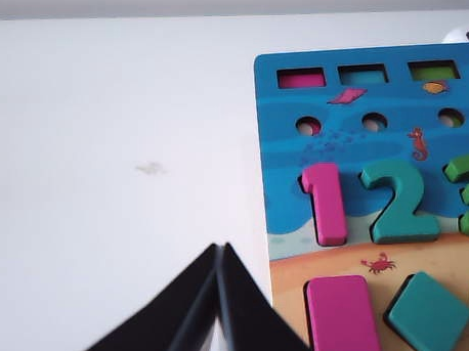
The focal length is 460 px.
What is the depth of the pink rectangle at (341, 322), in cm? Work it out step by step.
True span: about 2.3 cm
Opposite edges: (311, 326), (374, 318)
Apparent span = sqrt((374 - 311)^2 + (326 - 318)^2) = 64 px
Distance from the camera = focal length * true span / apparent span = 460 * 2.3 / 64 = 16.5 cm
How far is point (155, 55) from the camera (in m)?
0.39
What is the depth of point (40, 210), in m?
0.26
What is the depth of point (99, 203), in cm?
26.5
